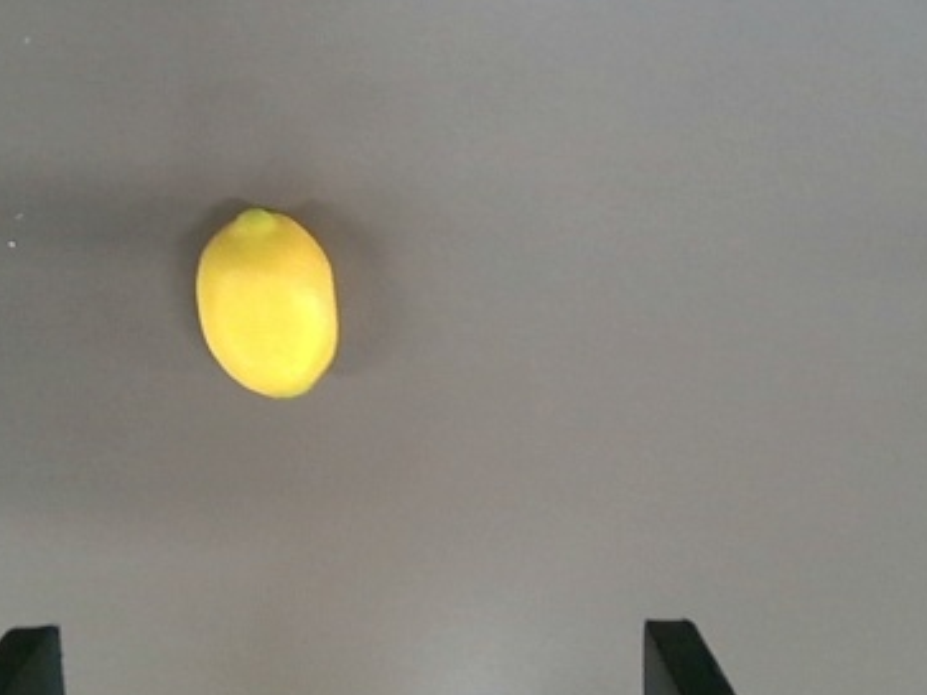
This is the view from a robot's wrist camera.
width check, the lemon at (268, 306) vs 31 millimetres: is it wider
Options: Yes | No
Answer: Yes
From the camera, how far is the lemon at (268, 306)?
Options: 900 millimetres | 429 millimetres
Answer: 429 millimetres
